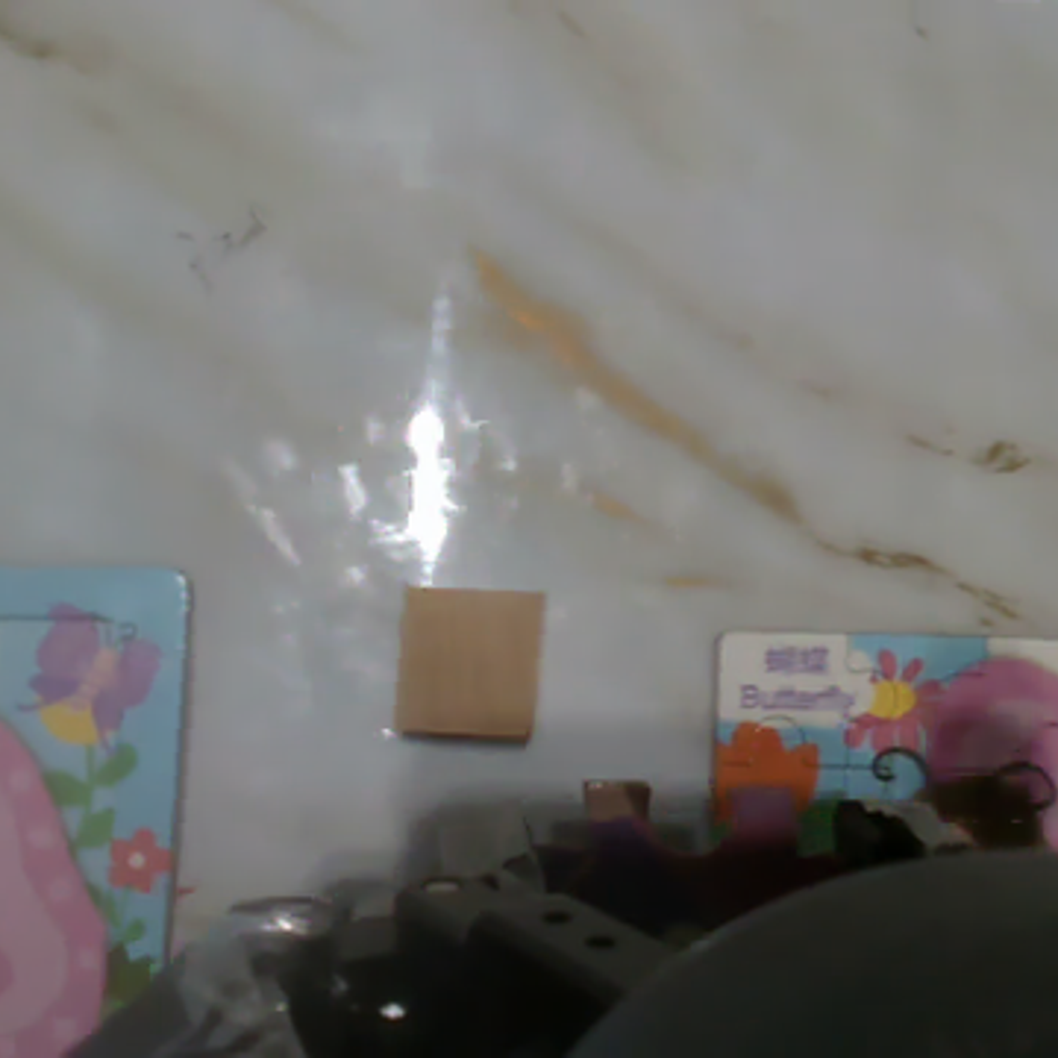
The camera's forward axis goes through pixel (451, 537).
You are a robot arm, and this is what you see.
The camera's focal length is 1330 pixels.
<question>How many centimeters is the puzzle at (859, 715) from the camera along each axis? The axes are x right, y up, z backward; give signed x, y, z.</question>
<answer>(9.1, -4.0, -29.9)</answer>
